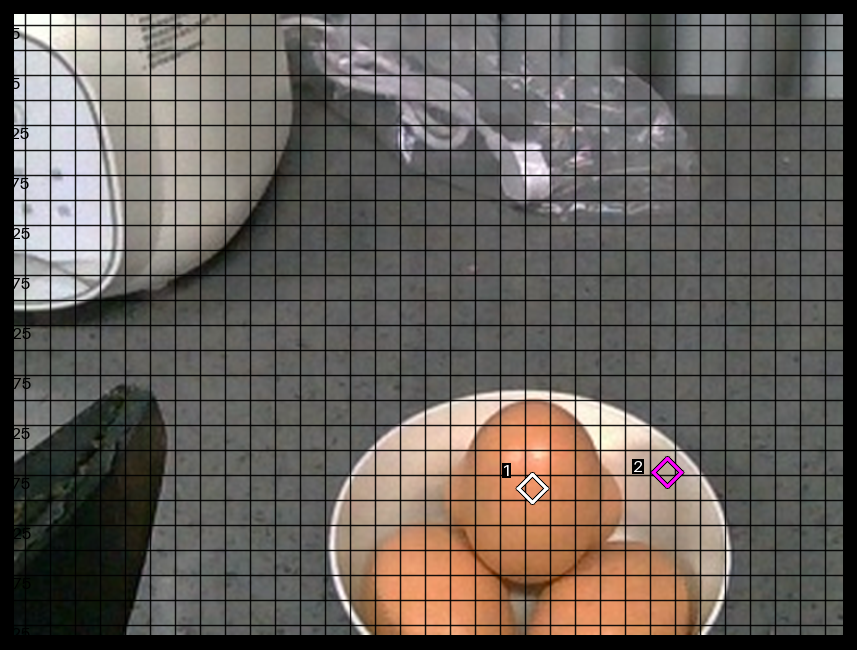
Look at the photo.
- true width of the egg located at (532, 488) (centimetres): 4.8
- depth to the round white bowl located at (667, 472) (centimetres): 33.6
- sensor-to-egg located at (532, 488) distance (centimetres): 29.2
